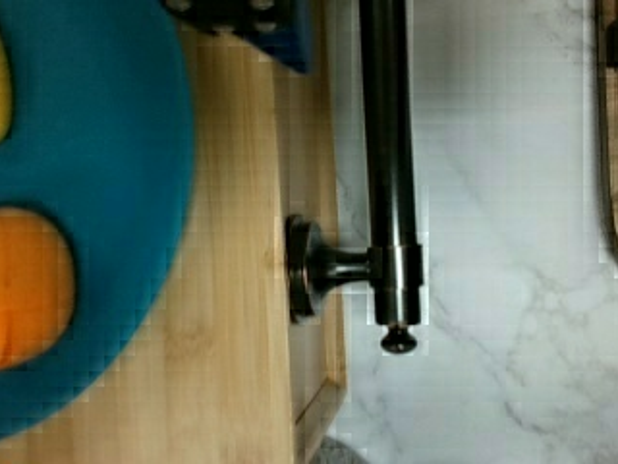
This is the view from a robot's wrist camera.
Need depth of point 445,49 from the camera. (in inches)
I'd say 13.5 inches.
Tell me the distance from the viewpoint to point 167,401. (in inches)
Somewhere near 9.7 inches.
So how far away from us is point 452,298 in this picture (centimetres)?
34.8 centimetres, roughly.
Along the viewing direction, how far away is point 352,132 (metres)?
Point 352,132 sits about 0.354 metres away.
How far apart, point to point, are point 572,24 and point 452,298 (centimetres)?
The distance is about 16.8 centimetres.
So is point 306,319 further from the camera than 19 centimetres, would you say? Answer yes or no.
Yes.
